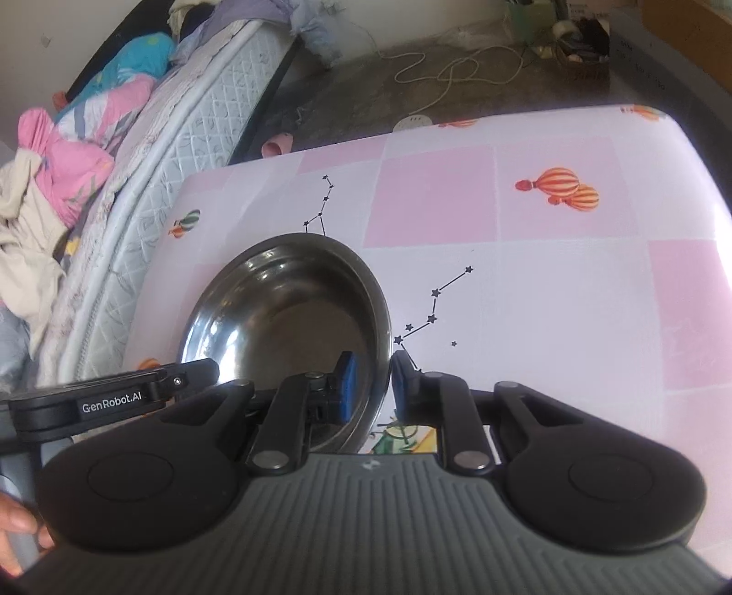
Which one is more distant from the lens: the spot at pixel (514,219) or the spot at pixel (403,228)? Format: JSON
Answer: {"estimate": "spot at pixel (403,228)"}
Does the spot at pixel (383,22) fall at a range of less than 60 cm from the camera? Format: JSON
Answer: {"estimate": false}
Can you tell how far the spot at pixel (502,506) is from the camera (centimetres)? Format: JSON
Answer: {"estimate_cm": 4}
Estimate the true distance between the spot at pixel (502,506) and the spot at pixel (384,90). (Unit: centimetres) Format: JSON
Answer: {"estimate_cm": 135}
